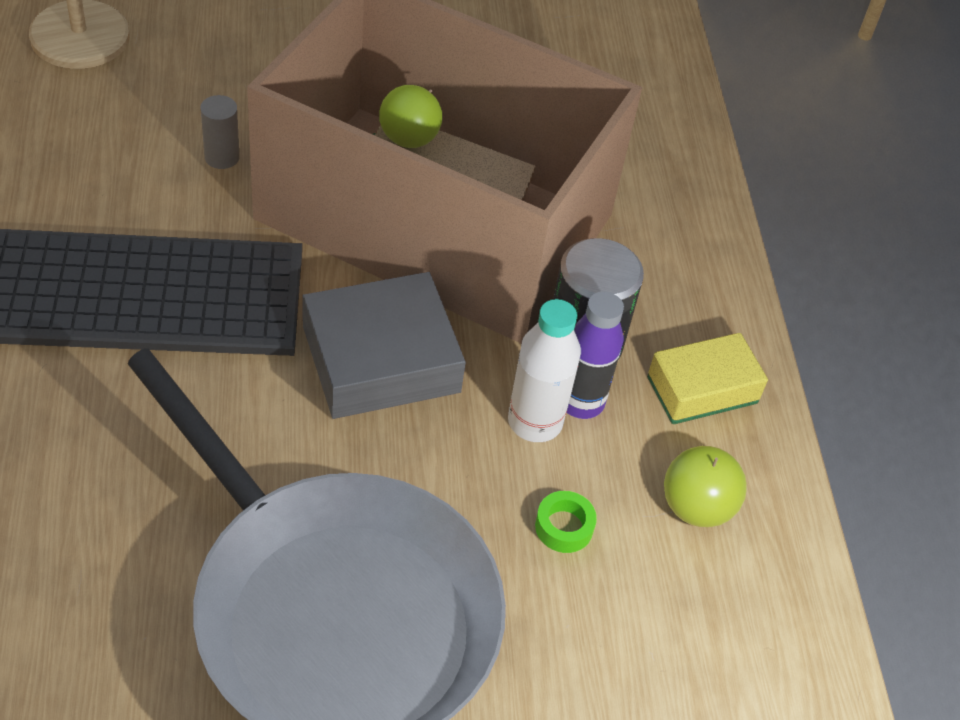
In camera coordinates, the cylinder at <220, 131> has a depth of 1.38 metres.
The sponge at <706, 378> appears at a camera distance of 1.27 metres.
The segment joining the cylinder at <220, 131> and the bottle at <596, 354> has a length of 0.45 metres.
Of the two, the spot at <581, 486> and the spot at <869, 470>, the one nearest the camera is the spot at <581, 486>.
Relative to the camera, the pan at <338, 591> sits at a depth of 1.14 metres.
